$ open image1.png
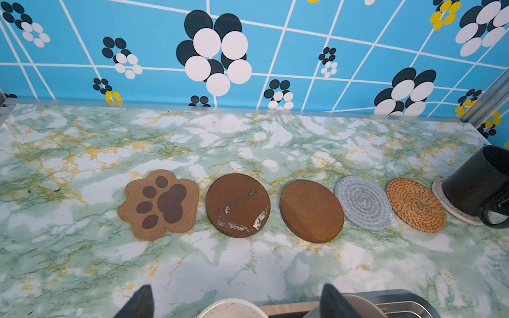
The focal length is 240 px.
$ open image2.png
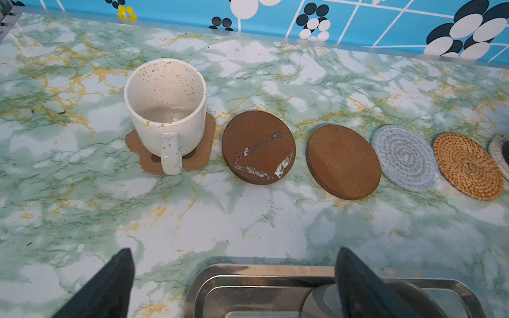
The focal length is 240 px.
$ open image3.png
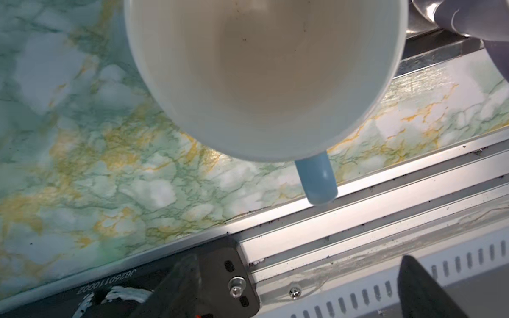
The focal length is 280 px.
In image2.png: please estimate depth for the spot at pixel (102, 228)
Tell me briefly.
Roughly 28.4 centimetres.
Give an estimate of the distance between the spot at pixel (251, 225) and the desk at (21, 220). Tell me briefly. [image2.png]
Roughly 26.7 centimetres in a straight line.
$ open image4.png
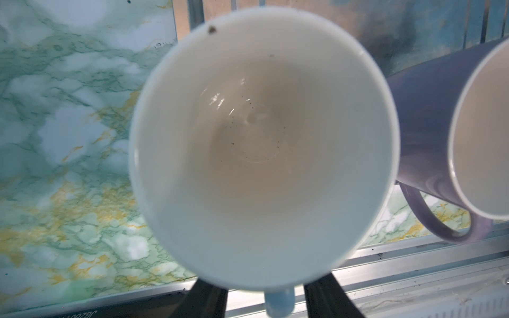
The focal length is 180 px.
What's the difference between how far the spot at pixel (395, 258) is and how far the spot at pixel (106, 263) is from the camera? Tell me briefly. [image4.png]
4.9 centimetres.
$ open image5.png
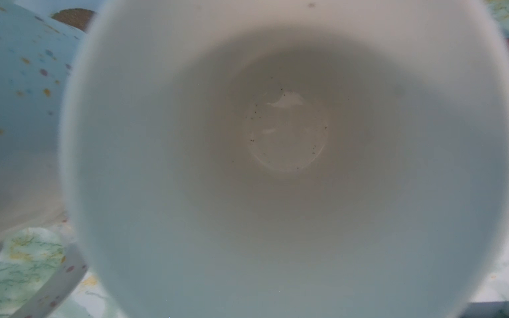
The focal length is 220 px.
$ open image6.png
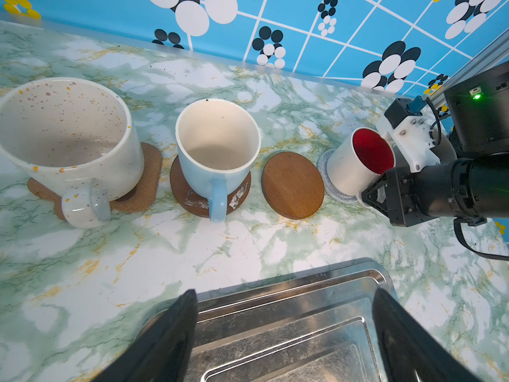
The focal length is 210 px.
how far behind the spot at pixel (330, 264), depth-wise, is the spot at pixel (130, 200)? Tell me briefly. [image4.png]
About 8.8 centimetres further away.
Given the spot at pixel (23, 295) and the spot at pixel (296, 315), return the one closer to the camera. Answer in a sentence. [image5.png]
The spot at pixel (296, 315) is nearer the lens.
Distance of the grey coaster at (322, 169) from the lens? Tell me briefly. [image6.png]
Roughly 37.3 centimetres.
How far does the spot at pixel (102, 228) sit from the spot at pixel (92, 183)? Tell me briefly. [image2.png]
5.7 centimetres or so.
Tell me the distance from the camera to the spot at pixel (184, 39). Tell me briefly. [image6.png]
Around 41.5 centimetres.
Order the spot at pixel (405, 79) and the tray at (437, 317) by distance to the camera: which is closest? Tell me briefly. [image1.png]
Looks like the tray at (437, 317).
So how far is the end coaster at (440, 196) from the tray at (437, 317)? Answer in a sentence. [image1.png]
I get 23.2 centimetres.
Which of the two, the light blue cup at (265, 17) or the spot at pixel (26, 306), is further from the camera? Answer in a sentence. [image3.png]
The farther one is the spot at pixel (26, 306).
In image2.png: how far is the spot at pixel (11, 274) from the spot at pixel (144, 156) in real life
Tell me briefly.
Around 16.9 centimetres, point to point.
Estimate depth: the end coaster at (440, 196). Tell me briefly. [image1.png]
About 50.5 centimetres.
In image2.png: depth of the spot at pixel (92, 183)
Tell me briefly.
Approximately 30.0 centimetres.
